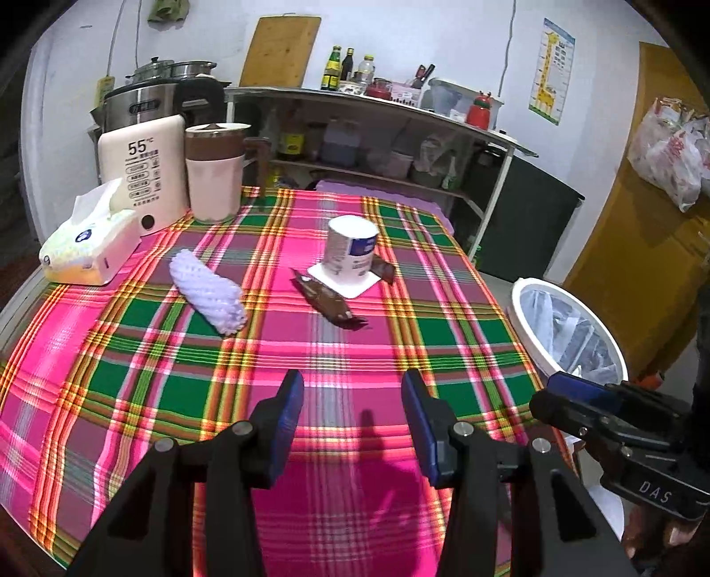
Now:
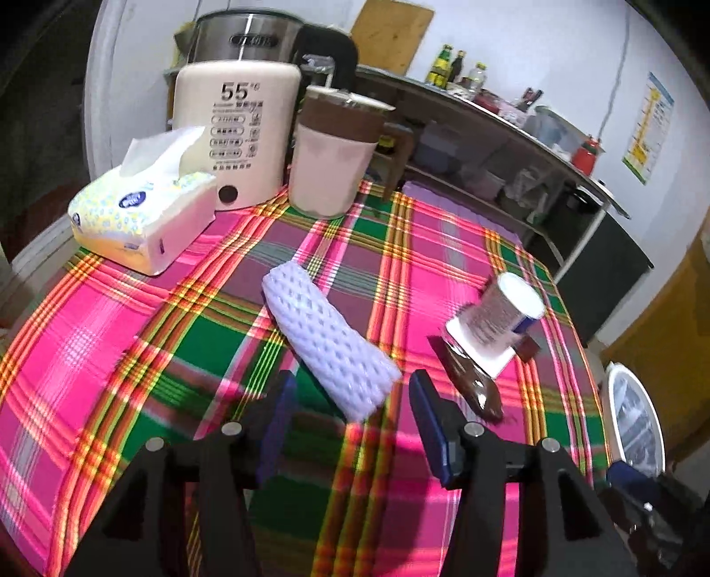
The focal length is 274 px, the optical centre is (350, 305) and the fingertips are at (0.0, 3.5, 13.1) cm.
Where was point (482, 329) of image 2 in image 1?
[331, 263]
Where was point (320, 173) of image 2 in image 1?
[206, 190]
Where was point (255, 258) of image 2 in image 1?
[168, 258]
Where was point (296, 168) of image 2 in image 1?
[191, 191]
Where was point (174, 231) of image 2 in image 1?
[113, 251]
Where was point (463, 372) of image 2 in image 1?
[316, 295]
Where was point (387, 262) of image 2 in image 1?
[264, 239]
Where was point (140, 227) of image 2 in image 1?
[90, 251]
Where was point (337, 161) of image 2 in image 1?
[213, 177]
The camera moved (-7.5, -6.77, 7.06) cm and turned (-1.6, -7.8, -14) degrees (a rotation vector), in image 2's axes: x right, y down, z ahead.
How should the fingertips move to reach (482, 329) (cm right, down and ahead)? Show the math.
Match in image 1: (331, 263)
Lens distortion: too large to triangulate
Depth ≈ 19.7 cm
Right of the camera ≈ 10.3 cm
Down from the camera ≈ 2.0 cm
From the fingertips = (right, down, depth) - fingertips = (10.3, 2.0, 19.7) - (0.0, 3.5, 13.1) = (10.3, -1.5, 6.6) cm
Between the fingers? no
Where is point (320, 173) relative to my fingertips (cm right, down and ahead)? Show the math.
Match in image 1: (206, 190)
Lens distortion: too large to triangulate
Depth ≈ 24.4 cm
Right of the camera ≈ -3.0 cm
Down from the camera ≈ -12.8 cm
From the fingertips = (right, down, depth) - fingertips = (-3.0, -12.8, 24.4) - (0.0, 3.5, 13.1) = (-3.0, -16.3, 11.3) cm
Between the fingers? no
